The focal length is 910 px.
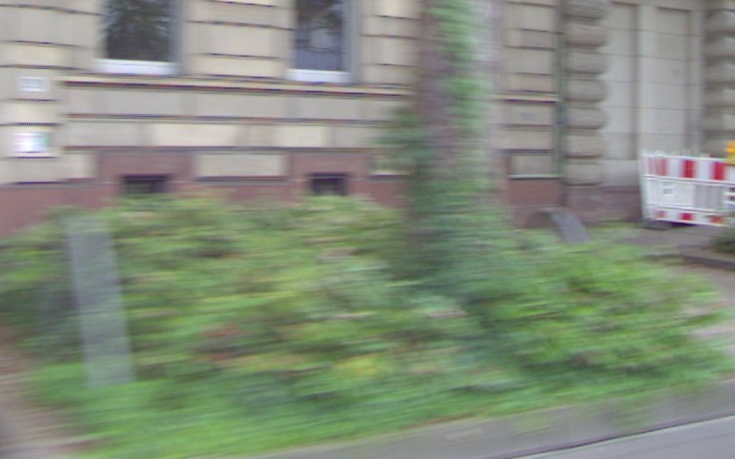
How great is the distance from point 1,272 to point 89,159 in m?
3.39

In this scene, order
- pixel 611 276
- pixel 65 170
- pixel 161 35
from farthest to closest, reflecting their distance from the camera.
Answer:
pixel 161 35 → pixel 65 170 → pixel 611 276

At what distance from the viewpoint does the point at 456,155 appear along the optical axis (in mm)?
5188

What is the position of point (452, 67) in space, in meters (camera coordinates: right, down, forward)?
(0.46, -0.87, 5.12)

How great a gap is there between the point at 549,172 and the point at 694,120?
3.76 meters

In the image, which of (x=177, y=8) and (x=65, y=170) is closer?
(x=65, y=170)

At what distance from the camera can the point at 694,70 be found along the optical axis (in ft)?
53.4

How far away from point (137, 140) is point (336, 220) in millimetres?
4668

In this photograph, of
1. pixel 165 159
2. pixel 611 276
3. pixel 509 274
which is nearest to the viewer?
pixel 509 274

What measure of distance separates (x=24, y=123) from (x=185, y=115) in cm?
193

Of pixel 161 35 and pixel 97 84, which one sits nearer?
pixel 97 84

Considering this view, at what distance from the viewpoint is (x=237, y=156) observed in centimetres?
1081

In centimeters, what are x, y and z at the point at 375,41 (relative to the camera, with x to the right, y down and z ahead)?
(9, -237, 1194)

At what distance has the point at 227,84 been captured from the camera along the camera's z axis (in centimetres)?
1071

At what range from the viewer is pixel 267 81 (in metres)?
11.0

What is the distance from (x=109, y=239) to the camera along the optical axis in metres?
6.00

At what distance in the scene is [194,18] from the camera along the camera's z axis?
10358 mm

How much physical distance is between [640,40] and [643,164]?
2184 millimetres

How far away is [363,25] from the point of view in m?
11.8

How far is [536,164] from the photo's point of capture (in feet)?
45.3

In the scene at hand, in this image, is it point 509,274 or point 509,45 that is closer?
point 509,274

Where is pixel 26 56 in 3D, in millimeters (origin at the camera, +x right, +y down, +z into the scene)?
(-3568, -1720, 9052)

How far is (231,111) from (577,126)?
5835mm
